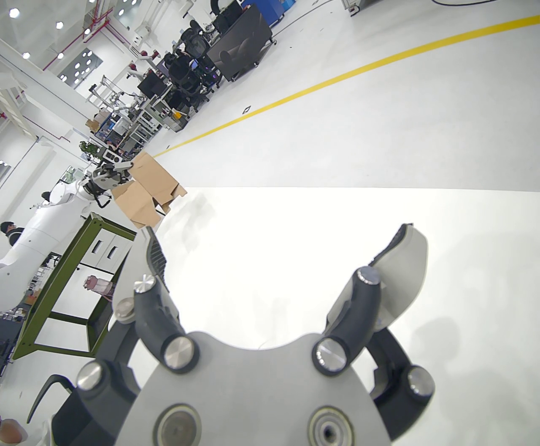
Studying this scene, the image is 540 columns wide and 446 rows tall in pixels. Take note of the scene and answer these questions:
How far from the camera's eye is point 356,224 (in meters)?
0.312

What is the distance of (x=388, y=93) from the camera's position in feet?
4.144

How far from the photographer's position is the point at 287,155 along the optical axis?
1.608m

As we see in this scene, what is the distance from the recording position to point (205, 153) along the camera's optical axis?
2.759m

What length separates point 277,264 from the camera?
14.57 inches

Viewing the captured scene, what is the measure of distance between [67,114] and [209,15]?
3897 millimetres

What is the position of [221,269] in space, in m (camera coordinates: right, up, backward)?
(-0.104, -0.137, -0.458)

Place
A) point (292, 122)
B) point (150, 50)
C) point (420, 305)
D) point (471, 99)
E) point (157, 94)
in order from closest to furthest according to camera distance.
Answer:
point (420, 305)
point (471, 99)
point (292, 122)
point (157, 94)
point (150, 50)

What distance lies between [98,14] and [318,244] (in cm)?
808.6

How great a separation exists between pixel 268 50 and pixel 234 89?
94.0cm

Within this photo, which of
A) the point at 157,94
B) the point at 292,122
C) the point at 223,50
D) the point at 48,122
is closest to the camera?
the point at 292,122

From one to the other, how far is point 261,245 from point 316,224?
125mm

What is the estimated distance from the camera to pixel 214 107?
3639mm

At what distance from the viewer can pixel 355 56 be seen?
173.2cm

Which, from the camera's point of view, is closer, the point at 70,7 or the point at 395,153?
the point at 395,153

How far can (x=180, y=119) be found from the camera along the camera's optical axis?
3972mm

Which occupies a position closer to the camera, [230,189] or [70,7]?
[230,189]

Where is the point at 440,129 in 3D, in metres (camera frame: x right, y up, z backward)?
(0.845, 0.385, -0.926)

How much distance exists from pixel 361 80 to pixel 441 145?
3.046ft

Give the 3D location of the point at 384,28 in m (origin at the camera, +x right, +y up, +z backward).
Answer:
(1.056, 1.604, -1.677)

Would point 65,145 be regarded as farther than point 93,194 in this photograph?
Yes

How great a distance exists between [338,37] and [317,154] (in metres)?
1.739

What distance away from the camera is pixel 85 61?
489.1 centimetres
